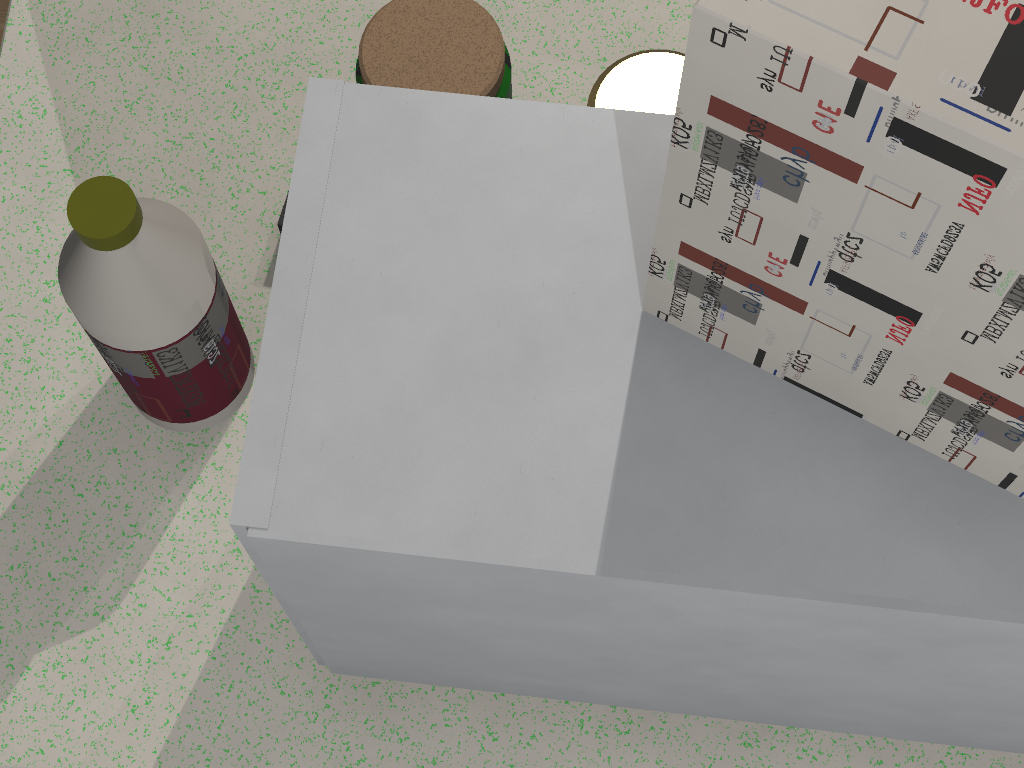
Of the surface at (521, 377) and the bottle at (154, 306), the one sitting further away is the bottle at (154, 306).
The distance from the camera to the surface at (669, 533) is 602 mm.
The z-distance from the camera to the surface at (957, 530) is 602 mm.
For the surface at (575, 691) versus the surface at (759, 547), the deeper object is the surface at (575, 691).
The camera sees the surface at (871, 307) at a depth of 534 mm.
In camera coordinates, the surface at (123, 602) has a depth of 877 mm.
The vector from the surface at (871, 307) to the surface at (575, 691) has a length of 353 mm.
